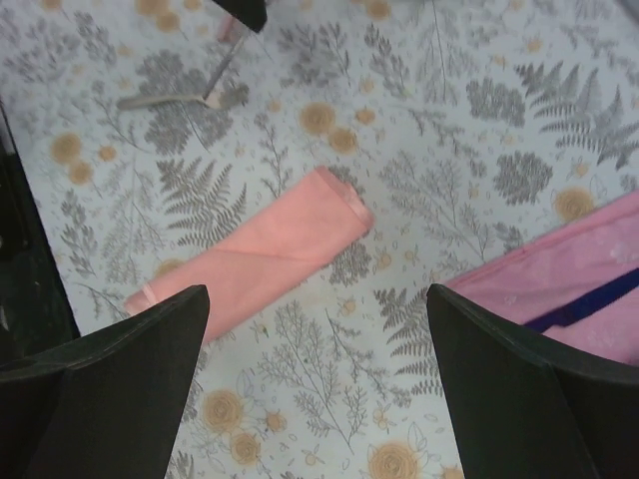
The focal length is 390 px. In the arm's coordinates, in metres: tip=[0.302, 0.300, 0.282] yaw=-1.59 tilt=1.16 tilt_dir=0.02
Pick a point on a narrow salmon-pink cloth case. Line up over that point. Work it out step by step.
Narrow salmon-pink cloth case: pixel (296, 235)
Where the gripper would land: (339, 334)
Error right in the picture ≈ -0.042 m
Error up in the picture ≈ 0.096 m
Picture right, in the arm's axes = (cos(yaw), sin(yaw)) = (cos(-1.59), sin(-1.59)) = (-0.019, -1.000)
Picture up, in the arm's axes = (-sin(yaw), cos(yaw)) = (1.000, -0.019)
Move = error right × picture right + error up × picture up = -0.042 × (-0.019, -1.000) + 0.096 × (1.000, -0.019) = (0.097, 0.040) m
Target = tip + move = (0.302, 0.300) + (0.097, 0.040) = (0.399, 0.340) m
Length of the move = √(0.097² + 0.040²) = 0.105 m
Lined up before the move (within 0.02 m)? 0.105 ≥ 0.02, so no
